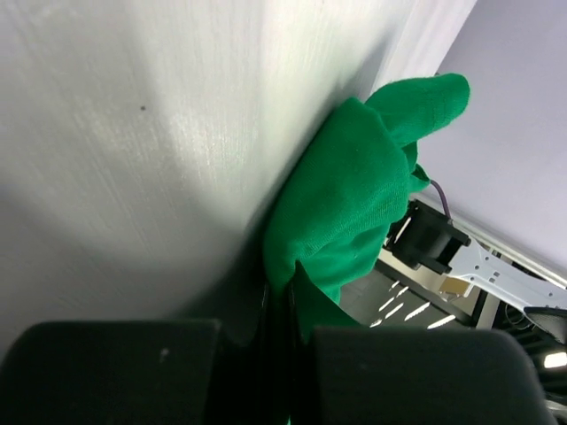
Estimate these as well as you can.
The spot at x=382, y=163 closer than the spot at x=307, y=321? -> No.
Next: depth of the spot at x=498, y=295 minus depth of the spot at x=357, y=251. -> 317 mm.
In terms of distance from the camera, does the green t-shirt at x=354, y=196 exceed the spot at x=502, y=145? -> No.
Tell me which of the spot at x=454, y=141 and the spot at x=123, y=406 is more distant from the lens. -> The spot at x=454, y=141.
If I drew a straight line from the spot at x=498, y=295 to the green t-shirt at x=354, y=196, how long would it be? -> 470 mm.
